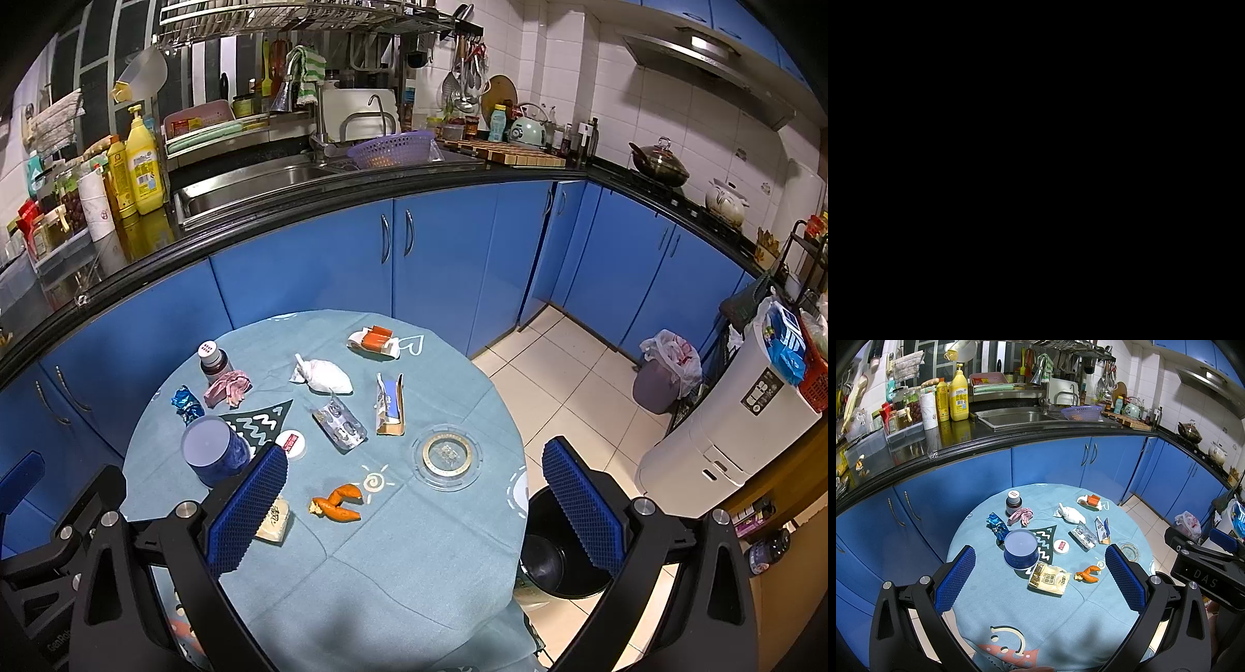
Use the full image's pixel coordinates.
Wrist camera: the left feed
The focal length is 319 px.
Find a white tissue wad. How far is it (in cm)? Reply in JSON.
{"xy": [324, 378], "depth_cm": 40.9}
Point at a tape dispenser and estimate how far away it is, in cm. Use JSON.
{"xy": [376, 341], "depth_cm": 45.5}
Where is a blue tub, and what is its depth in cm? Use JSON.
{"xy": [212, 450], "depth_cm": 28.9}
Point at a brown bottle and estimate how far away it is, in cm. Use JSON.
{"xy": [215, 359], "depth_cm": 37.6}
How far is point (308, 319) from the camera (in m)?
0.528
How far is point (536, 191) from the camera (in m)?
0.925
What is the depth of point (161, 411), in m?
0.366
